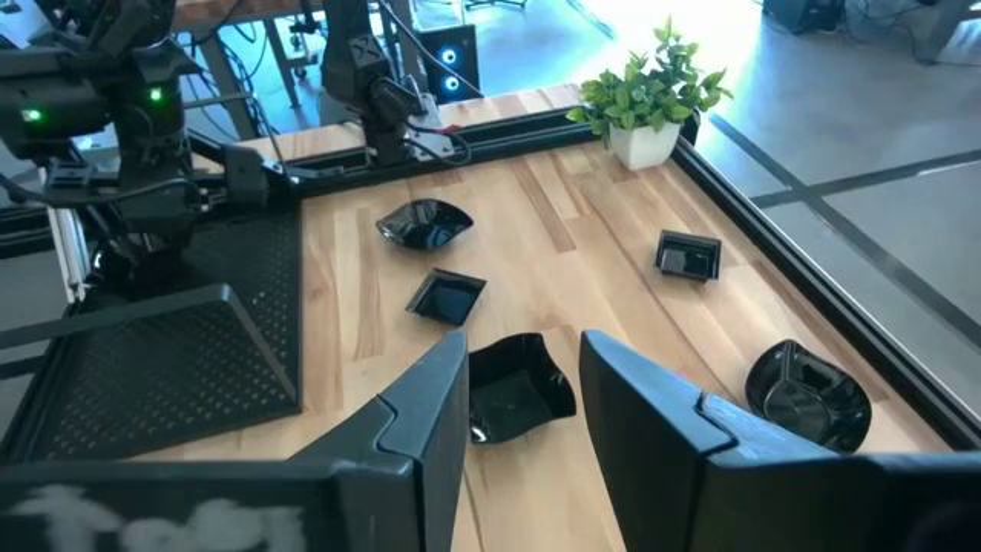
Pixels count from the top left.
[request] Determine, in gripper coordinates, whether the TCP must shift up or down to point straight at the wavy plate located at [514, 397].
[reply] down
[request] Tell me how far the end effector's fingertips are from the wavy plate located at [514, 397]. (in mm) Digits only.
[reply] 328
